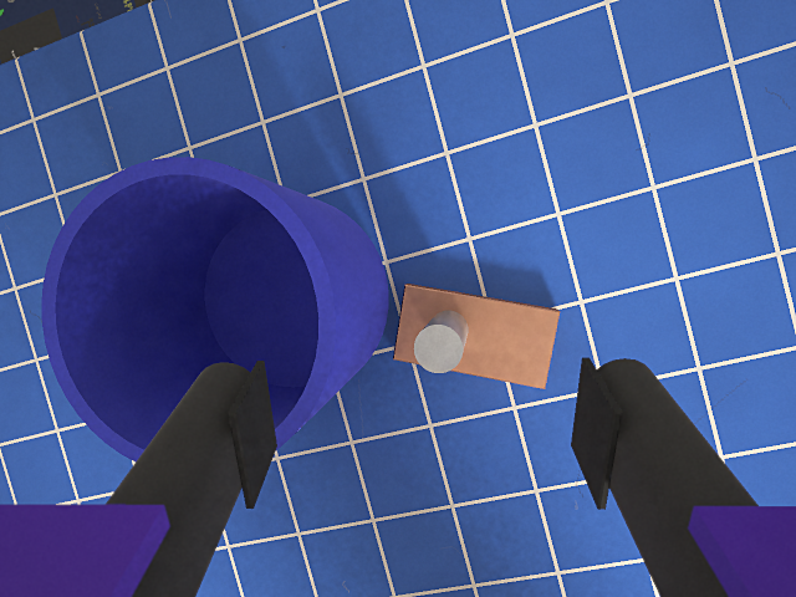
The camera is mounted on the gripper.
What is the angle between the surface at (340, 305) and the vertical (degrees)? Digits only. 0
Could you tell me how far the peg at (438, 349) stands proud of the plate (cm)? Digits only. 4
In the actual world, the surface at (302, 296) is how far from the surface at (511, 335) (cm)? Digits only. 9
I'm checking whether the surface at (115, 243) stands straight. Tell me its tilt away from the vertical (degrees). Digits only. 1
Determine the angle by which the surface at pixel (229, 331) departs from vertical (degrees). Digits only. 90
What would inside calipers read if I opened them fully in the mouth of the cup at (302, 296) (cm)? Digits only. 8
